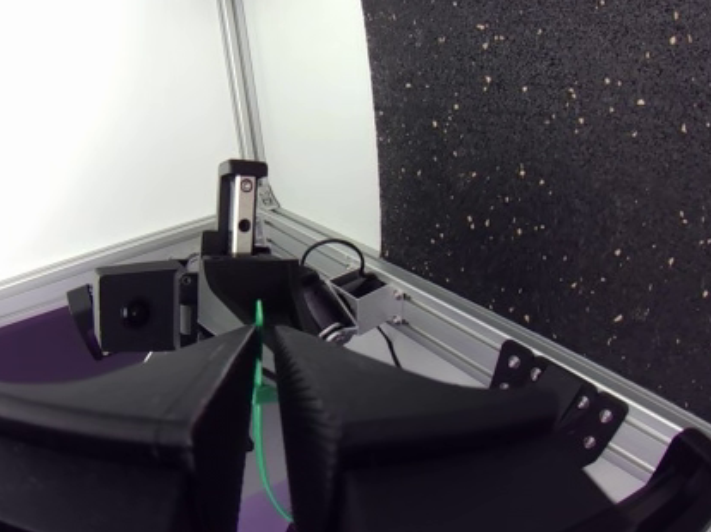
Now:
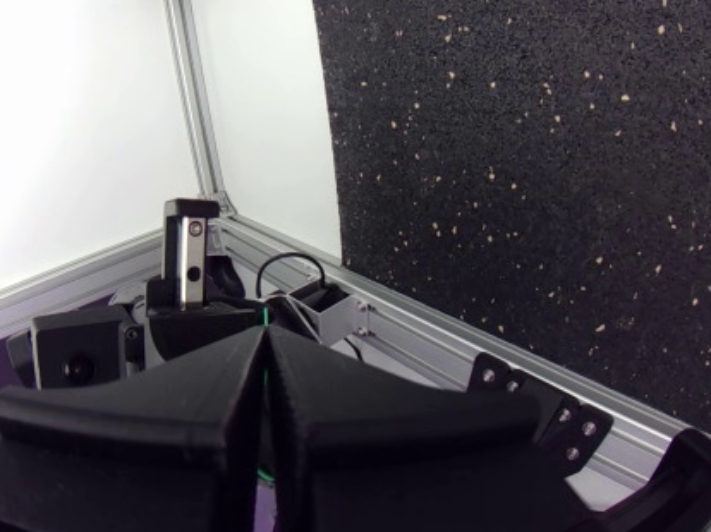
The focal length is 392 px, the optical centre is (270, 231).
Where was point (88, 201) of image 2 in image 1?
[136, 187]
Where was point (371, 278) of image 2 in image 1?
[408, 269]
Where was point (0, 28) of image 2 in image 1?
[57, 17]
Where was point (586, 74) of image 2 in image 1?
[606, 80]
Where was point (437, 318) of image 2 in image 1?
[467, 307]
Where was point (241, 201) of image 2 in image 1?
[284, 194]
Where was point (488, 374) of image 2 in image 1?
[513, 361]
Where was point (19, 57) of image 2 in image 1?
[75, 46]
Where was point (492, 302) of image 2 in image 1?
[519, 292]
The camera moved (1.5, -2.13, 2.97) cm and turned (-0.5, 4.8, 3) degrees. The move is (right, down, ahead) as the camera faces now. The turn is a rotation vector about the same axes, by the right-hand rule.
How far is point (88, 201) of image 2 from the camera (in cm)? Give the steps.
Match in image 1: (136, 187)
Lens distortion: too large to triangulate
Estimated depth ≈ 67.3 cm
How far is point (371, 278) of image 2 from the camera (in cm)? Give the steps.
Match in image 1: (408, 269)
Lens distortion: small
Corrected for the turn = (408, 269) rotated by (0.5, -4.8, -3) degrees = (374, 258)
Parallax in y = 258 − 278 = -20 px
Pixels from centre = 258 − 231 = 27 px
Depth = (focal length × move down − pixels from centre × move ahead) ÷ parallax = (392 × (-2.13) − 27 × 2.97) ÷ (-20) = (-834.96 − 80.19) ÷ (-20) = -915.15 ÷ (-20) = 45.8 cm
